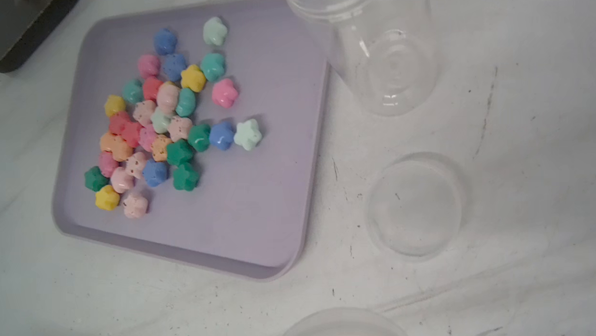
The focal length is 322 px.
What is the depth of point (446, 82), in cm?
22.9
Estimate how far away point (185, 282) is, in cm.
29.1
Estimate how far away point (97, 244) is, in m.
0.337
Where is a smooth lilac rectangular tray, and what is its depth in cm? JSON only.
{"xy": [246, 223], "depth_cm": 27.2}
